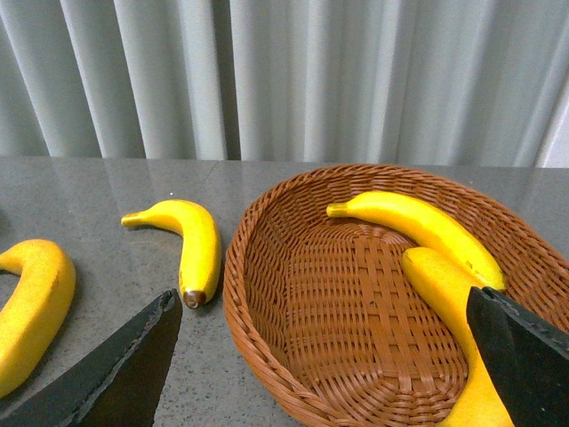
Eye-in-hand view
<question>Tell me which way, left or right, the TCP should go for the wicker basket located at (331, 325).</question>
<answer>My answer: right.</answer>
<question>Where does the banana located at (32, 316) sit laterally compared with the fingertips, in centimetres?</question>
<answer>About 19.9 cm left.</answer>
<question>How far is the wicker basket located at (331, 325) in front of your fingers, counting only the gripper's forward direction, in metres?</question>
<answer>Looks like 0.127 m.</answer>
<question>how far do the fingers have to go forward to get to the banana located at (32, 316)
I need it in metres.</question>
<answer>0.115 m forward.</answer>
